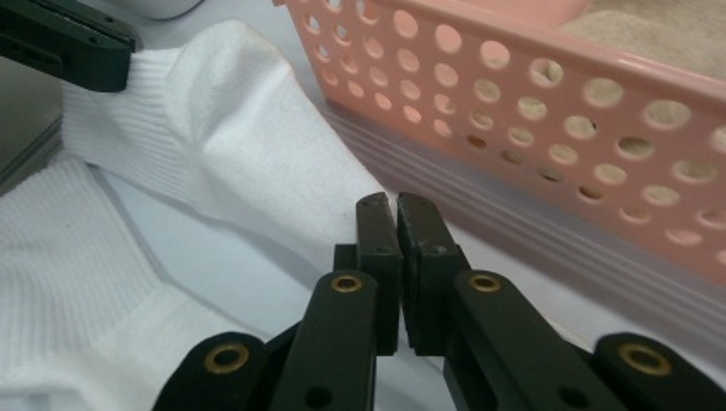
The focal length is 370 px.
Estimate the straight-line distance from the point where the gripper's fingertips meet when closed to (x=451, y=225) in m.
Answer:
0.06

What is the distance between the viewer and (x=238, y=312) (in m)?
0.16

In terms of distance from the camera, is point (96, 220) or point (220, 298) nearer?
point (220, 298)

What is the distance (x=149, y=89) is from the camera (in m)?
0.14

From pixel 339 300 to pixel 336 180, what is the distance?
4.5 centimetres

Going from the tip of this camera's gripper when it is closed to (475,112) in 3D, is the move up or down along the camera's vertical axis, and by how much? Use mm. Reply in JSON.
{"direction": "up", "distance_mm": 43}

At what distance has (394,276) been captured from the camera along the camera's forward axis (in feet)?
0.26

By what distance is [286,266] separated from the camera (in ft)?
0.54

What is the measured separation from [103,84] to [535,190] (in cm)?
17.5

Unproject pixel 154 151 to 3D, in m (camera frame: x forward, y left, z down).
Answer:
(0.165, 0.092, -0.024)

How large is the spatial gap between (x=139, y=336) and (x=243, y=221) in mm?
67

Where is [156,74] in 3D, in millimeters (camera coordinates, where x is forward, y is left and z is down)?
(135, 75, -48)

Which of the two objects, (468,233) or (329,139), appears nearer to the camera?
(329,139)

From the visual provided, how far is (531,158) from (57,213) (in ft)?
0.75

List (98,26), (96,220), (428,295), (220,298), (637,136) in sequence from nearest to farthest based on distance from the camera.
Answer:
(428,295) < (637,136) < (98,26) < (220,298) < (96,220)

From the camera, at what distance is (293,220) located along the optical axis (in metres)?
0.11

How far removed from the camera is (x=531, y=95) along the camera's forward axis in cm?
11.1

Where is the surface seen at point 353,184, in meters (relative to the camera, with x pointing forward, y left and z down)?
(0.107, 0.002, -0.006)

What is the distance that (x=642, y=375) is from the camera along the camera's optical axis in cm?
5.2

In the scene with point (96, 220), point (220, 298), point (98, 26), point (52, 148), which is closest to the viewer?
point (98, 26)

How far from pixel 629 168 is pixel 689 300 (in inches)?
2.54

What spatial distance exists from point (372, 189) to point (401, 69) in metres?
0.05

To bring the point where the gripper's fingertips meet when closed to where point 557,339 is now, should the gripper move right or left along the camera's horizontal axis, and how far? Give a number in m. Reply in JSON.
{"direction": "right", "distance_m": 0.021}

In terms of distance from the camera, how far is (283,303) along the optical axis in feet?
0.51

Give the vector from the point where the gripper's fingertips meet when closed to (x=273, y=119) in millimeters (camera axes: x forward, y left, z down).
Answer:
(4, 37, -36)

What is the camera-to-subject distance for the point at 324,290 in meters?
0.07

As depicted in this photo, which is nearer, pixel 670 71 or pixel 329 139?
pixel 670 71
